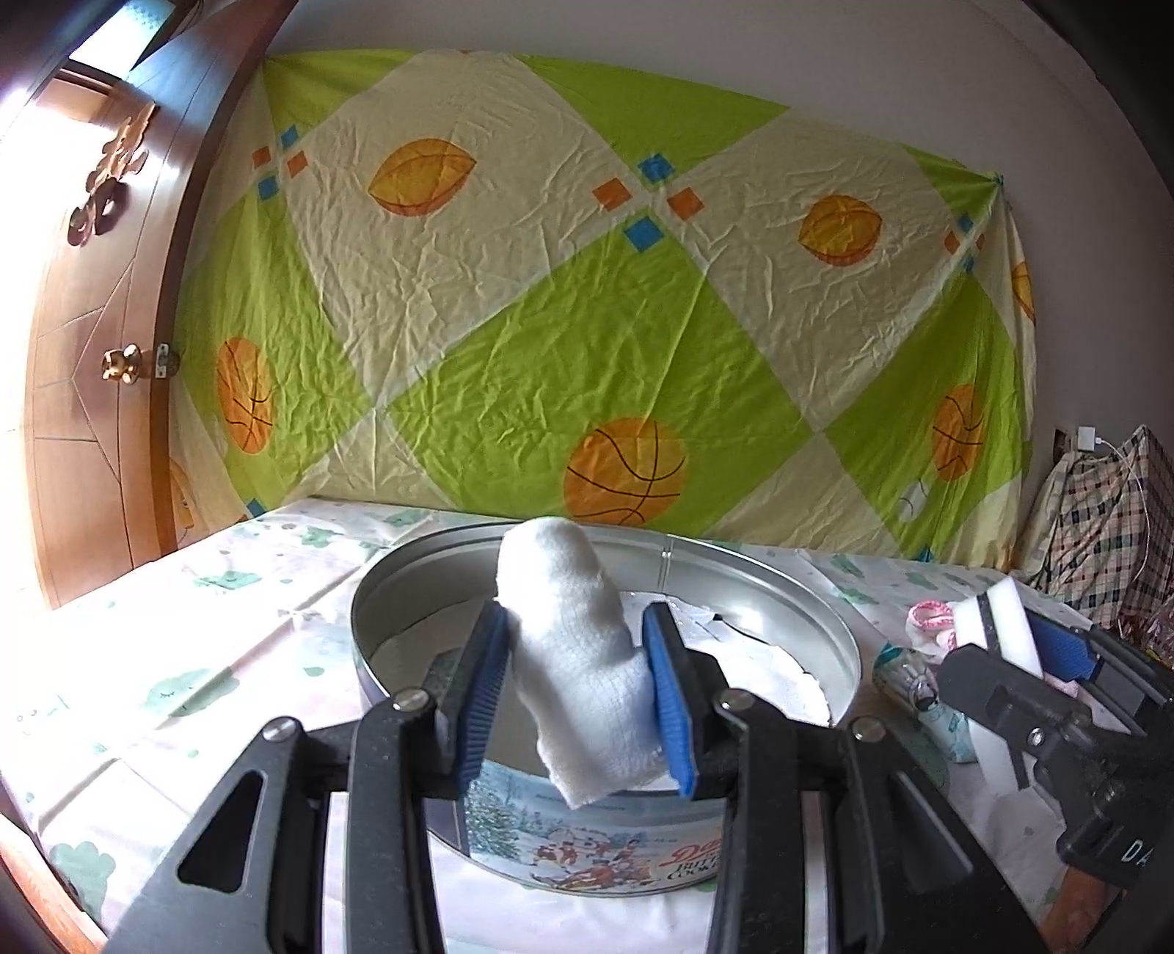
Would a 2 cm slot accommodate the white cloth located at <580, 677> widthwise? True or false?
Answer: false
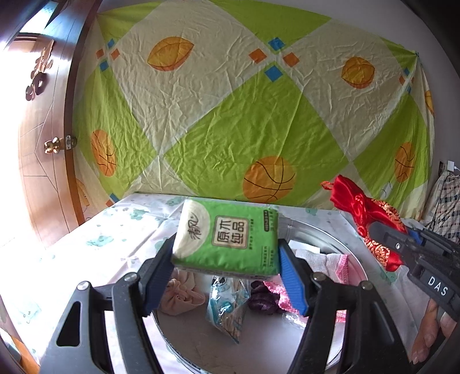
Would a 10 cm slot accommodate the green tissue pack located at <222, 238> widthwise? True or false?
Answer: true
